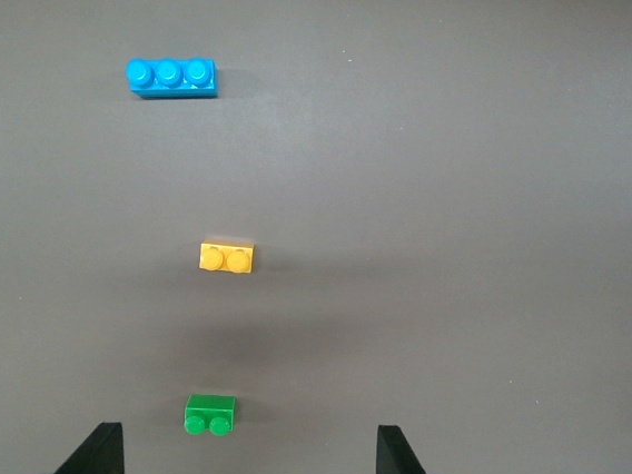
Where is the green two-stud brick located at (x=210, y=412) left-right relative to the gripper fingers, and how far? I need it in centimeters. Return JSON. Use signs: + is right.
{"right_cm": -8.0}

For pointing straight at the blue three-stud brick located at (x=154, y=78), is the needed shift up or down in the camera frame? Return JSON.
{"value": "up"}

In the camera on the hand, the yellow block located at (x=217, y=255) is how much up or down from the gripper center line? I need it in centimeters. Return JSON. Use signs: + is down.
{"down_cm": -5.1}

